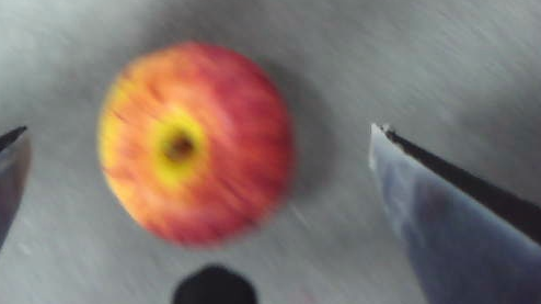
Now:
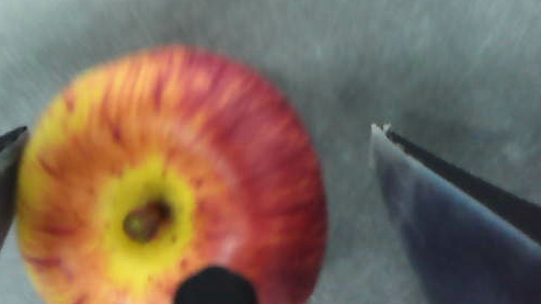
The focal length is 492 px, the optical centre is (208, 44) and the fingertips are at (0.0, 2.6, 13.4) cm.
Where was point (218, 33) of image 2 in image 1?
[234, 35]
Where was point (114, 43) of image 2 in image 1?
[159, 43]
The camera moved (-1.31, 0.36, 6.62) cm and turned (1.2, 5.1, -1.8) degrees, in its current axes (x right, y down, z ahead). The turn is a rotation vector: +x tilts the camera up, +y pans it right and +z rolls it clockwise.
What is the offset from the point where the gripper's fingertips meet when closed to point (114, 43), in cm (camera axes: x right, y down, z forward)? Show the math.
Match in image 1: (159, 43)
Lens distortion: small
Without the rotation = (159, 43) rotated by (-1.2, -5.1, 1.8) degrees = (114, 51)
Disparity in y = 51 - 43 = 8 px, too small to triangulate
Depth ≈ 17.3 cm
Right of the camera = (x - centre x) · depth / focal length = (114 - 208) · 17.3 / 492 = -3.3 cm
Down from the camera = (y - centre y) · depth / focal length = (43 - 44) · 17.3 / 492 = 0.0 cm
From the fingertips = (right, down, depth) - fingertips = (-3.3, 0.0, 17.3) - (0.0, 2.6, 13.4) = (-3.3, -2.6, 3.9) cm
Would closing now pinch that exact spot? no
